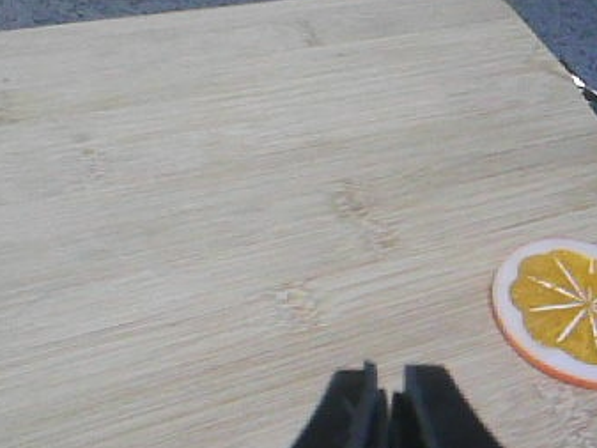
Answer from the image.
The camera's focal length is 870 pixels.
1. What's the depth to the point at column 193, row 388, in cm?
24.1 cm.
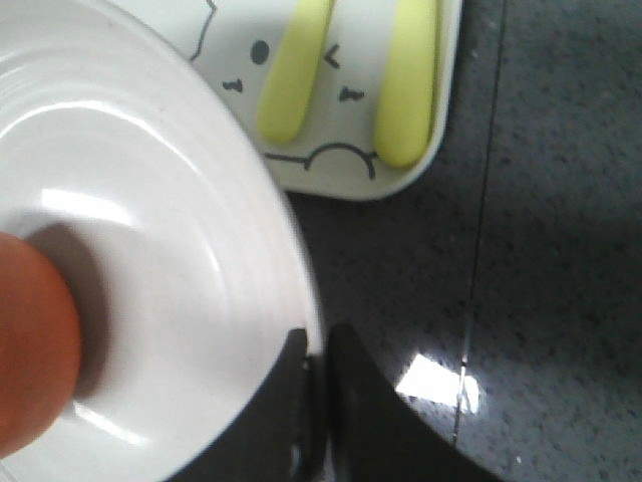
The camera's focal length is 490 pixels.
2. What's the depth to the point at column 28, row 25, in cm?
13.8 cm.
